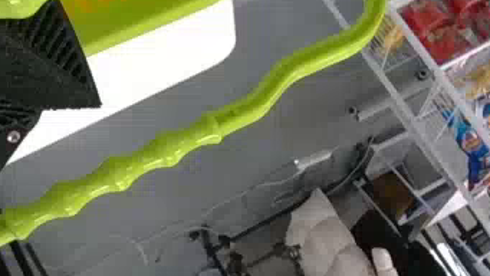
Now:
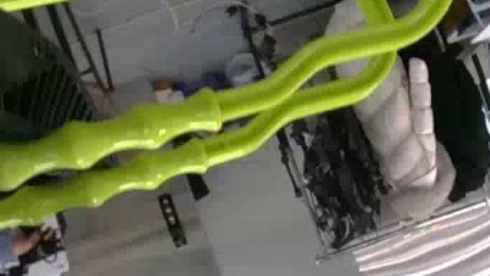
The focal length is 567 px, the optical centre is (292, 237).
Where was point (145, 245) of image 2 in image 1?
out of view
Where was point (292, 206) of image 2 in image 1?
out of view
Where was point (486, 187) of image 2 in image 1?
out of view
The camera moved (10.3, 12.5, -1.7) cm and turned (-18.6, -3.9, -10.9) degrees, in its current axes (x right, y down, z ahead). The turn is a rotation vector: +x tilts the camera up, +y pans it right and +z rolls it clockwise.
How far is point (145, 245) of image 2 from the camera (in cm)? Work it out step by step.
Match in image 1: out of view, so can't triangulate
Estimated depth ≈ 381.8 cm
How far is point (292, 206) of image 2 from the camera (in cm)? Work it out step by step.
Match in image 1: out of view, so can't triangulate
Estimated depth ≈ 503.8 cm
